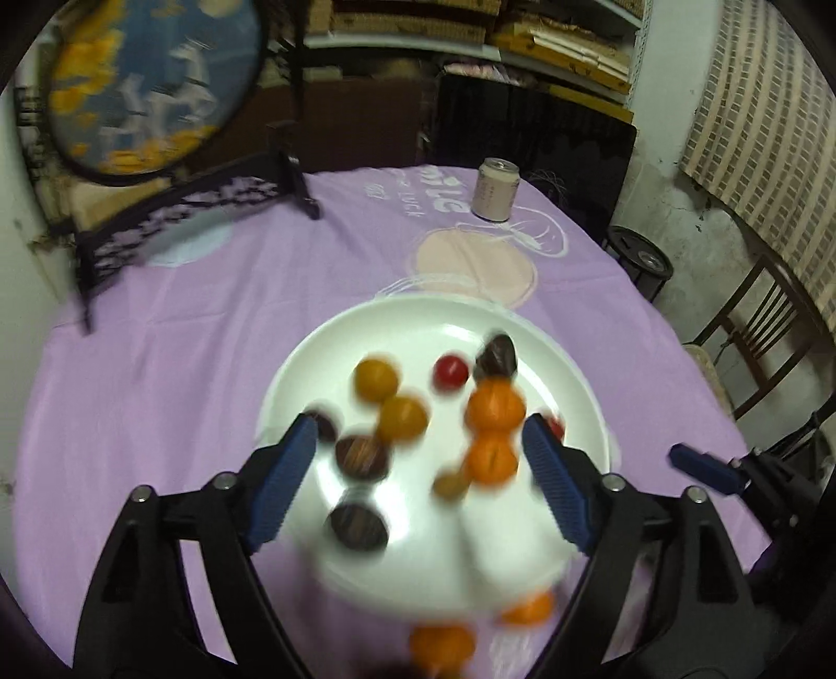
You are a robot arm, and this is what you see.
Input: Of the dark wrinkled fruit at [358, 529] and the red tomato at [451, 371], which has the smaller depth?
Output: the dark wrinkled fruit
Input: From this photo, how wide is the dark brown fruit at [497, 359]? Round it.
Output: 3 centimeters
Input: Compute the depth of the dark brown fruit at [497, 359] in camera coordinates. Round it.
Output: 24 centimeters
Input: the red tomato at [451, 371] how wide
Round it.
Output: 3 centimeters
